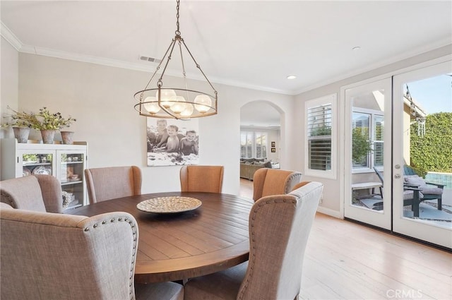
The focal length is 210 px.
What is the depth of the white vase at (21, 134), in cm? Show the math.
Edges: (13, 131), (29, 131)
Actual size ≈ 18.5 cm
Size in pixels = 29 − 13 = 16 px
Distance = focal length × actual size / size in pixels = 210 × 18.5 / 16 = 242.8 cm
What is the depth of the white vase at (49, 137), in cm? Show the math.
Edges: (40, 132), (55, 132)
Actual size ≈ 17.8 cm
Size in pixels = 55 − 40 = 15 px
Distance = focal length × actual size / size in pixels = 210 × 17.8 / 15 = 249.2 cm
